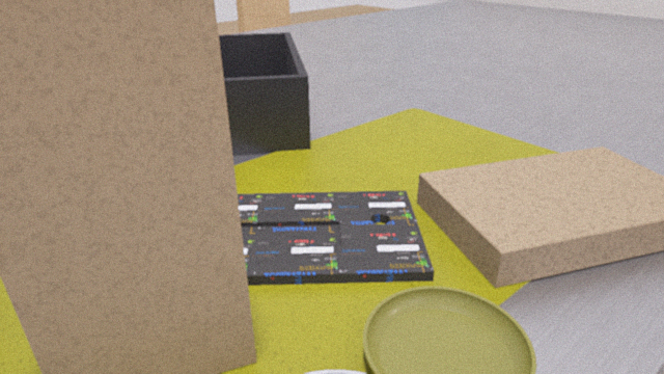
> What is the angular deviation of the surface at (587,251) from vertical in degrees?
0°
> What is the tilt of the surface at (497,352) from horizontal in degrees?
0°
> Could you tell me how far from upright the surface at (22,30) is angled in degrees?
0°
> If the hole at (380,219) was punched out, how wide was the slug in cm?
1.6 cm
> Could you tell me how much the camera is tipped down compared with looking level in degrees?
28°
